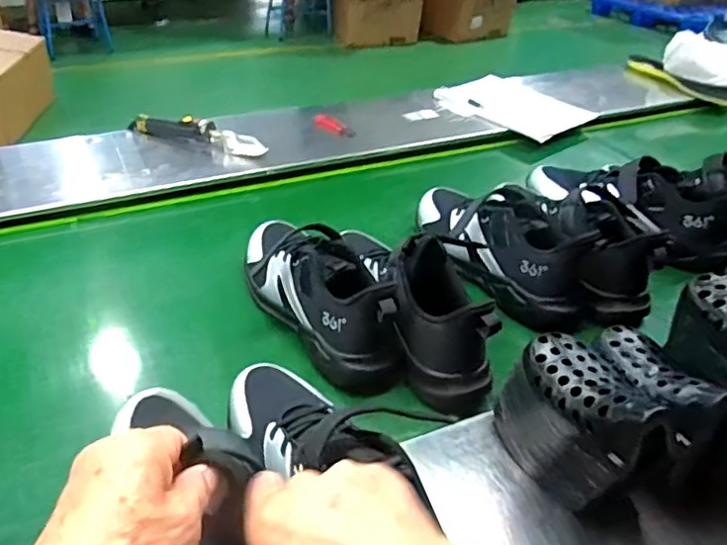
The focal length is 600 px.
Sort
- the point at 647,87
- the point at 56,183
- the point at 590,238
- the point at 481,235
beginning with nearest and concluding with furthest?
the point at 590,238, the point at 481,235, the point at 56,183, the point at 647,87

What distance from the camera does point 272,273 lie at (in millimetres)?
720

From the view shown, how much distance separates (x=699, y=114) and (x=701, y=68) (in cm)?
10.7

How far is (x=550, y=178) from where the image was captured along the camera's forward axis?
3.227 ft

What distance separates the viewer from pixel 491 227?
30.99 inches

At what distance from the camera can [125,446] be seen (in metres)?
0.284

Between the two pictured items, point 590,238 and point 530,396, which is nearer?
point 530,396

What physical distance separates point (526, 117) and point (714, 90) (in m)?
0.497

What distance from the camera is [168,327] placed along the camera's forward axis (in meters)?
0.716

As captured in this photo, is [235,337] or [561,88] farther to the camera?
[561,88]

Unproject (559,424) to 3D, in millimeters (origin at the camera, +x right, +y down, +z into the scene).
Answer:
(148, 117, 484)

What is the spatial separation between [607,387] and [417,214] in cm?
48.4

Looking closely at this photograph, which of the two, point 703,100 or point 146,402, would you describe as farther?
point 703,100

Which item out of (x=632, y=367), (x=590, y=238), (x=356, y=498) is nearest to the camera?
(x=356, y=498)

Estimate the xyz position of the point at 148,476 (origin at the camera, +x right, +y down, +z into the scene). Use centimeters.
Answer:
(-10.4, 9.9, 27.7)

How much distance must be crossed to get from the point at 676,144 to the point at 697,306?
1116 millimetres

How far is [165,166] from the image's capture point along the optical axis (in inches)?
38.78

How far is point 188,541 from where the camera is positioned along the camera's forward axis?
27.9 centimetres

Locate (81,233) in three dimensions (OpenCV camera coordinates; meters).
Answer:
(-0.414, -0.057, 0.828)

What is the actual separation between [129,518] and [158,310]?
0.509 metres

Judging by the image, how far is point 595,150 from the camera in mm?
1271

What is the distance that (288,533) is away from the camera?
0.278 m

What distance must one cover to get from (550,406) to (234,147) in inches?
27.99
